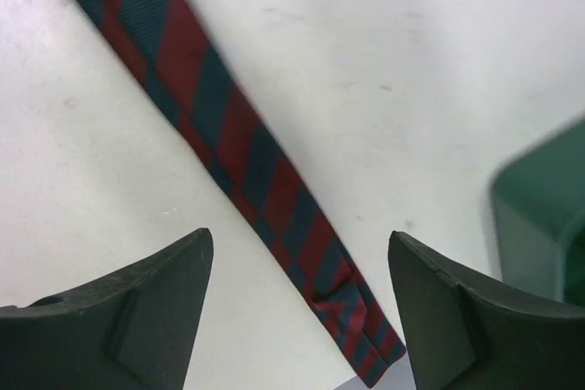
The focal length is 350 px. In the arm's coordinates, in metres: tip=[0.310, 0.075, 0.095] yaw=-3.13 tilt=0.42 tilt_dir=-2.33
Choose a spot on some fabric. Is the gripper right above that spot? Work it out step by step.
Fabric: pixel (153, 32)
Where the gripper would land: (258, 148)
Offset right in the image ≈ -0.048 m
Offset up in the image ≈ 0.071 m
Image right, in the arm's axes = (cos(yaw), sin(yaw)) = (cos(-3.13), sin(-3.13)) = (-1.000, -0.012)
Image up, in the arm's axes = (-sin(yaw), cos(yaw)) = (0.012, -1.000)
Move = offset right * image right + offset up * image up = -0.048 * (-1.000, -0.012) + 0.071 * (0.012, -1.000) = (0.049, -0.070) m
New position = tip + move = (0.310, 0.075) + (0.049, -0.070) = (0.359, 0.005) m
Distance to move = sqrt(0.049^2 + (-0.070)^2) = 0.085 m
Lined up (within 0.02 m)? 0.085 >= 0.02, so no
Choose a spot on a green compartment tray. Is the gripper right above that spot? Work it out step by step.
Green compartment tray: pixel (574, 191)
Where the gripper would land: (258, 148)
Offset right in the image ≈ 0.231 m
Offset up in the image ≈ -0.046 m
Image right, in the arm's axes = (cos(yaw), sin(yaw)) = (cos(-3.13), sin(-3.13)) = (-1.000, -0.012)
Image up, in the arm's axes = (-sin(yaw), cos(yaw)) = (0.012, -1.000)
Move = offset right * image right + offset up * image up = 0.231 * (-1.000, -0.012) + (-0.046) * (0.012, -1.000) = (-0.232, 0.043) m
New position = tip + move = (0.310, 0.075) + (-0.232, 0.043) = (0.078, 0.118) m
Distance to move = sqrt((-0.232)^2 + 0.043^2) = 0.236 m
Lined up (within 0.02 m)? 0.236 >= 0.02, so no
